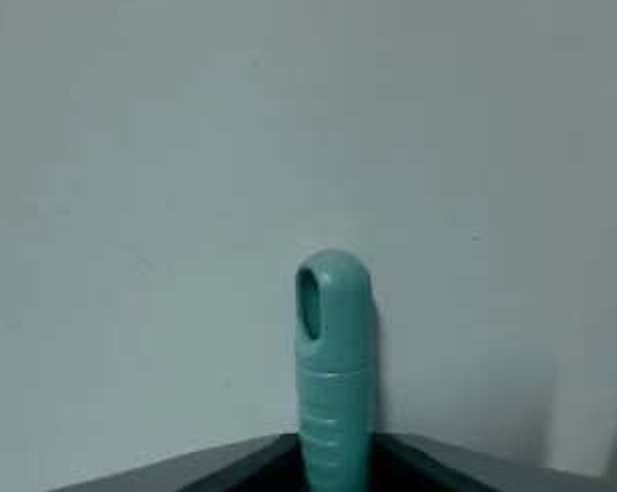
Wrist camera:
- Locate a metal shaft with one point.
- No metal shaft visible.
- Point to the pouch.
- Not in frame.
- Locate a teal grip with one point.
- (334, 382)
